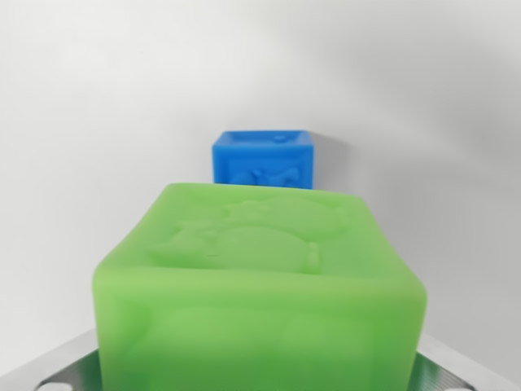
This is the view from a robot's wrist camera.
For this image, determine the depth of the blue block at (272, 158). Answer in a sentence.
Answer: From the look of it, the blue block at (272, 158) is 22.3 cm from the camera.
